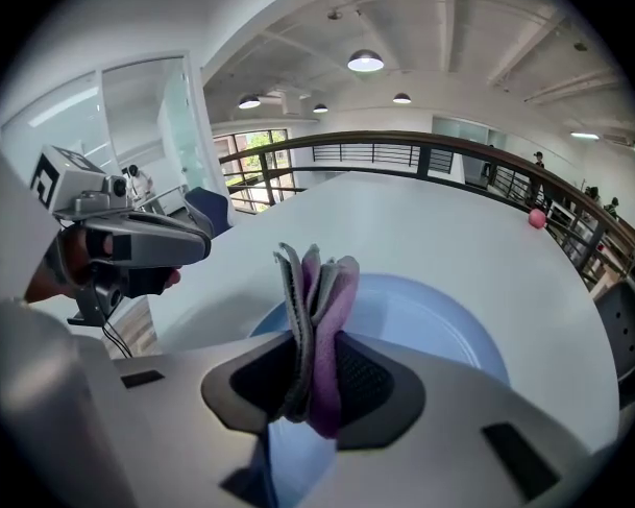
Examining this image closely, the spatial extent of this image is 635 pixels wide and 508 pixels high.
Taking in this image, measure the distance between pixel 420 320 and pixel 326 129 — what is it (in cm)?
766.8

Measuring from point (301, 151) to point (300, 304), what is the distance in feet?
25.75

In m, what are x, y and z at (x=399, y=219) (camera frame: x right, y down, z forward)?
(0.209, -0.088, 0.368)

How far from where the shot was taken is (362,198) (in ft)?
1.62

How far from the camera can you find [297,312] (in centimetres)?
9.9

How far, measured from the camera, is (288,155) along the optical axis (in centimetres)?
627.6

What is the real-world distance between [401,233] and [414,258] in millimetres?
85

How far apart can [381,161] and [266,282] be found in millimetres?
7221

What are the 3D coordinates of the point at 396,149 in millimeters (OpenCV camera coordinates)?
(3069, -4057, 5072)

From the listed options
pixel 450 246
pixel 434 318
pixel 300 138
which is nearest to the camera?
pixel 434 318

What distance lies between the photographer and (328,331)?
0.10 meters

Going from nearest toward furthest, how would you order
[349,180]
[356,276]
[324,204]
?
[356,276] → [324,204] → [349,180]

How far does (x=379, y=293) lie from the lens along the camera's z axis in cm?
18.7

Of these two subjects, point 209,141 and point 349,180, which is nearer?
point 349,180

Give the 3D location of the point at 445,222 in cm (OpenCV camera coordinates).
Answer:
(33.9, -8.3, 34.4)

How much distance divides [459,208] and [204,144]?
239.7cm

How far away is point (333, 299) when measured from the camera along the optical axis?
10.2 cm

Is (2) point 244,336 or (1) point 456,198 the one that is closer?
(2) point 244,336

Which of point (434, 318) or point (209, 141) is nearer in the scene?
point (434, 318)

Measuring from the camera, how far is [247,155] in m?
1.44

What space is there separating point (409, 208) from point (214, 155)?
88.15 inches

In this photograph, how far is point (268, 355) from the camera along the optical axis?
6.8cm

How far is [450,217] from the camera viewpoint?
362mm
